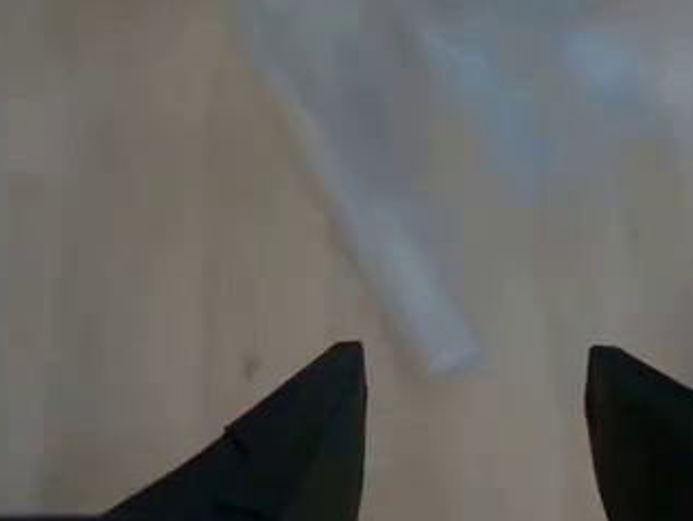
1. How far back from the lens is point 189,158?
roughly 24.2 centimeters
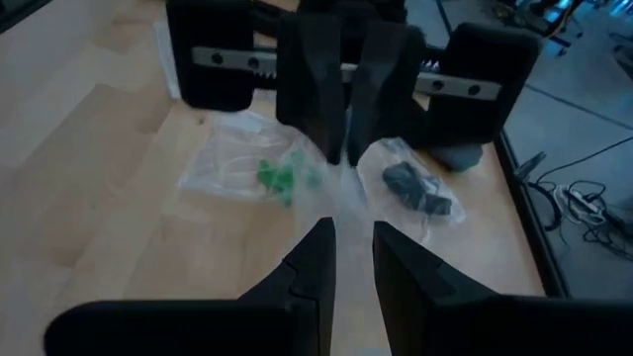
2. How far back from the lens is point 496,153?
roughly 57.3 centimeters
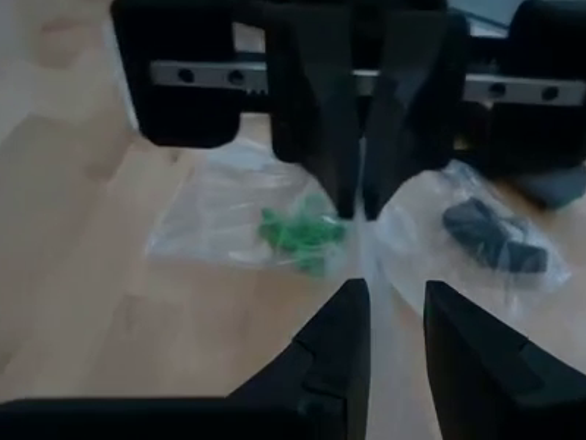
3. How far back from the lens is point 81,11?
roughly 51.8 centimeters
